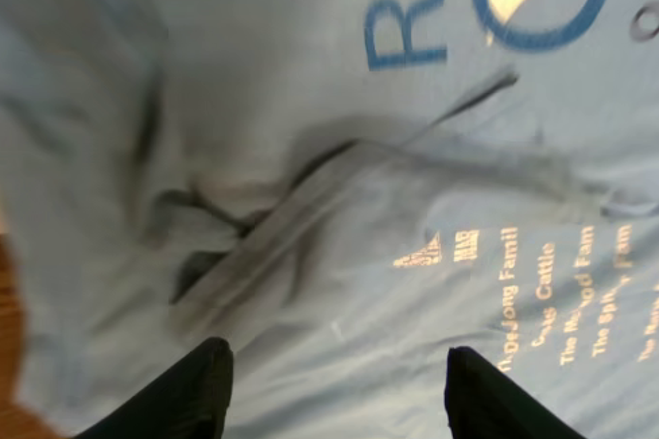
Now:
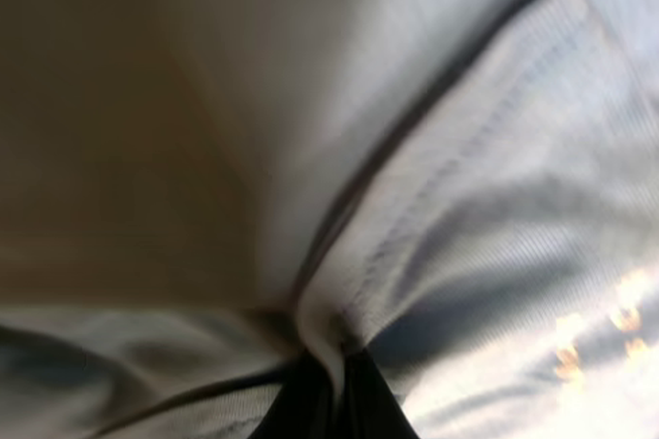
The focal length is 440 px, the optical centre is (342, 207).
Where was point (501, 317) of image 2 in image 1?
[469, 271]
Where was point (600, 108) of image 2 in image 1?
[516, 159]
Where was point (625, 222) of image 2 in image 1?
[535, 224]
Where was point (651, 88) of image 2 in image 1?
[539, 153]
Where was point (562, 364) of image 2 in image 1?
[506, 318]
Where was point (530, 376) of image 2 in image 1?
[486, 323]
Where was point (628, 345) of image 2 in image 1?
[547, 314]
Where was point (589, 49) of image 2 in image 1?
[508, 132]
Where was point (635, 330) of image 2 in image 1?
[550, 303]
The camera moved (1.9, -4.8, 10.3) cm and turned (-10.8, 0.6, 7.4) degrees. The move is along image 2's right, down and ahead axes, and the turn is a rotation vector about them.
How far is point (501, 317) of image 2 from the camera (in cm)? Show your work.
Same point in image 1: (469, 271)
Lens distortion: small
With the camera's turn undone = (469, 271) rotated by (10.8, -0.6, -7.4) degrees = (465, 171)
Shift in y = 171 - 317 = -146 px
Pixels from centre = 171 - 207 = -36 px
Depth = (focal length * move down - pixels from centre * move ahead) / shift = (440 * (-4.8) - (-36) * 10.3) / (-146) = (-2112 - (-370.8)) / (-146) = -1741.2 / (-146) = 11.9 cm
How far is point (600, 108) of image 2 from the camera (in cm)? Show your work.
Same point in image 1: (516, 159)
Lens distortion: small
With the camera's turn undone = (516, 159) rotated by (10.8, -0.6, -7.4) degrees = (505, 50)
Shift in x = 505 - 600 = -95 px
Pixels from centre = 505 - 342 = 163 px
Depth = (focal length * move right - pixels from centre * move ahead) / shift = (440 * 1.9 - 163 * 10.3) / (-95) = (836 - 1678.9) / (-95) = -842.9 / (-95) = 8.9 cm
